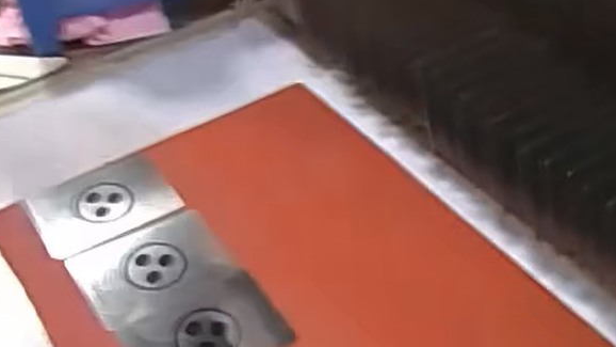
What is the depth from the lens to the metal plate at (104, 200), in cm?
52.9
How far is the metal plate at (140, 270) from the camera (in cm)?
48.7
